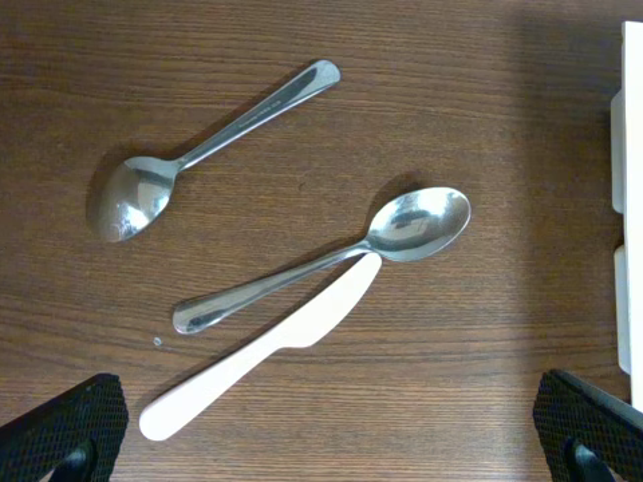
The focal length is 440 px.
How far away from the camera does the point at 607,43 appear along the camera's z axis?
298 mm

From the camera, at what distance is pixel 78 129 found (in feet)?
0.936

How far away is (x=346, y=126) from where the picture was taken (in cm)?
28.8

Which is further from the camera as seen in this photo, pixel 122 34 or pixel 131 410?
pixel 122 34

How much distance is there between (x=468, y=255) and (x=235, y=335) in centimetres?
15.7

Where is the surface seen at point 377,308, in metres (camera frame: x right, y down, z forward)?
(0.035, 0.043, 0.275)

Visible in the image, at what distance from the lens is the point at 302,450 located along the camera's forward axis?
26.5cm

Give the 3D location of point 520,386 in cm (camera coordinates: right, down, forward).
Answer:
(12.6, 9.2, 27.0)

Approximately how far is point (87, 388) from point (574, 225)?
0.293 meters

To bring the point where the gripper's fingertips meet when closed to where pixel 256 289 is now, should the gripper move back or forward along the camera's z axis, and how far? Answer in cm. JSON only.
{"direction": "forward", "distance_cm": 17.9}

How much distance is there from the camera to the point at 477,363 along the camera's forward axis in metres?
0.272

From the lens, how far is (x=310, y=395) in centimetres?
26.8

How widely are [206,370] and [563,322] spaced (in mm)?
229

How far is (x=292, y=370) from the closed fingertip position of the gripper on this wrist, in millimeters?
182

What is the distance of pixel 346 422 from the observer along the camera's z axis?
26.7 centimetres

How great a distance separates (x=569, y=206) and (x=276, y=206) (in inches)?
7.65

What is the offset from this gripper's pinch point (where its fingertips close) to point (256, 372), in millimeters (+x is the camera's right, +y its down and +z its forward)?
(-42, 47, 174)

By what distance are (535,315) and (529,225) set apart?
5.8 centimetres

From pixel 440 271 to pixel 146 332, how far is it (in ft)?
0.618

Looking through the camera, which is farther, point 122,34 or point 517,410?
point 122,34

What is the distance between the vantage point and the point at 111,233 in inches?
10.77

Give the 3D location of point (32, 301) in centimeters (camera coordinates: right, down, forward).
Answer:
(-18.0, 3.8, 27.4)

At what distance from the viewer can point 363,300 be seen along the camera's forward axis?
10.82 inches

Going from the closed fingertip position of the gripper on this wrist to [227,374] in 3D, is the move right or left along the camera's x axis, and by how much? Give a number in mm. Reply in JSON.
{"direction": "left", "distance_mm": 59}
